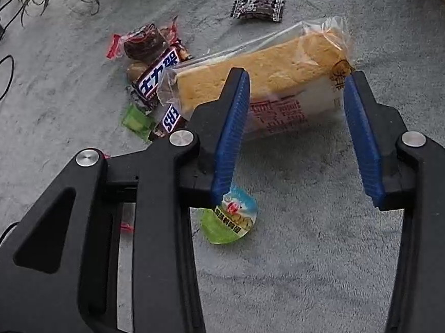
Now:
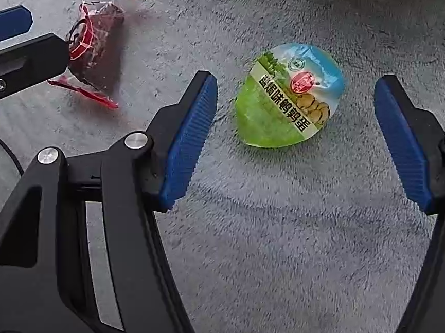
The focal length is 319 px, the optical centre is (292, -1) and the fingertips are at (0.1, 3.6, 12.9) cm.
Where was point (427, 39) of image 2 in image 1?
[310, 170]
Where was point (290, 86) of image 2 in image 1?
[226, 210]
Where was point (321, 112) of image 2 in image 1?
[246, 222]
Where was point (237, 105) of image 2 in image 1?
[203, 223]
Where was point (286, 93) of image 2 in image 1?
[225, 214]
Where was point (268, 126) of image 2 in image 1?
[220, 232]
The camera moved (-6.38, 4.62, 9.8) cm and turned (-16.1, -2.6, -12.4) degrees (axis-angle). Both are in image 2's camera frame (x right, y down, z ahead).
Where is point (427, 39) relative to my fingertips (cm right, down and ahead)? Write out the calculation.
In image 1: (310, 170)
Lens distortion: too large to triangulate
Estimated depth ≈ 14.7 cm
Right of the camera ≈ 6.7 cm
Down from the camera ≈ 2.0 cm
From the fingertips = (right, down, depth) - fingertips = (6.7, 2.0, 14.7) - (0.1, 3.6, 12.9) = (6.6, -1.6, 1.8) cm
Between the fingers? no
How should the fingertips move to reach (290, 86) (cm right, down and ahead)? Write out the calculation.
In image 1: (226, 210)
Lens distortion: too large to triangulate
Estimated depth ≈ 12.7 cm
Right of the camera = (x - centre x) * depth / focal length = (290 - 292) * 12.7 / 319 = -0.1 cm
Down from the camera = (y - centre y) * depth / focal length = (86 - (-1)) * 12.7 / 319 = 3.5 cm
From the fingertips = (right, down, depth) - fingertips = (-0.1, 3.5, 12.7) - (0.1, 3.6, 12.9) = (-0.2, -0.1, -0.2) cm
Between the fingers? yes
